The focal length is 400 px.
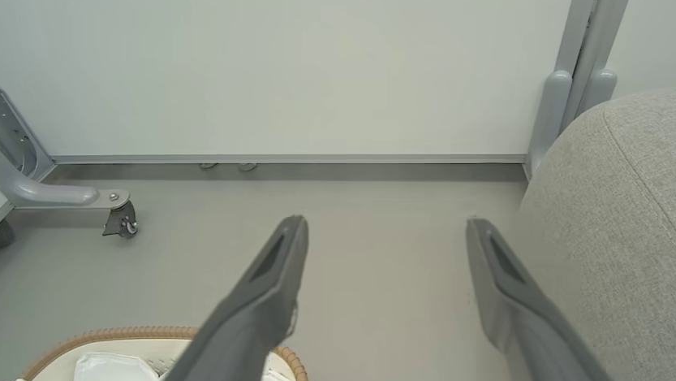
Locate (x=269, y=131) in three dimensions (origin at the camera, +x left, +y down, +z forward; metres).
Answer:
(0.119, -0.105, 0.720)

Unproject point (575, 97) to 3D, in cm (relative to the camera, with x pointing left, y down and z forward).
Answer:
(-37.5, -14.7, 59.5)

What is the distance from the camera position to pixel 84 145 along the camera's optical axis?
796 mm

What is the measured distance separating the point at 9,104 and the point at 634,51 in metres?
1.04

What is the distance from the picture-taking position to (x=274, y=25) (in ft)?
1.95

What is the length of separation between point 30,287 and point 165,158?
0.30m

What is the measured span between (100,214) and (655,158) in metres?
0.87

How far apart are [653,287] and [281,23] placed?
54.9 centimetres

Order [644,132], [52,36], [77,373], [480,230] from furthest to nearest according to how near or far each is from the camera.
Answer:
[52,36] → [77,373] → [644,132] → [480,230]

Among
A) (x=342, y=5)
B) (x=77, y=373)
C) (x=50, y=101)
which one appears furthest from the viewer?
(x=50, y=101)

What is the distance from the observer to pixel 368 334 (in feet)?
1.80

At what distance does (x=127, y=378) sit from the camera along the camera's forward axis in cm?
44.1

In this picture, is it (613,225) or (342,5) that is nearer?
(613,225)

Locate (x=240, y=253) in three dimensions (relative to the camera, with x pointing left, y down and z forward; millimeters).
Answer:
(162, 106, 686)

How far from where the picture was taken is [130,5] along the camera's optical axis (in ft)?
1.98

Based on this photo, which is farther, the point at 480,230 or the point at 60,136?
the point at 60,136

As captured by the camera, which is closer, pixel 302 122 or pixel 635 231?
pixel 635 231

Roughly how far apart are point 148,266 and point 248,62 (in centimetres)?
37.5

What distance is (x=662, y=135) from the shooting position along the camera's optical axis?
0.28m

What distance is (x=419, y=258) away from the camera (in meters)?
0.63

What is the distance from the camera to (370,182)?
2.569 ft

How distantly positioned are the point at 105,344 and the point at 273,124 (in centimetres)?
41.4

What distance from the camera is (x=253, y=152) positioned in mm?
758
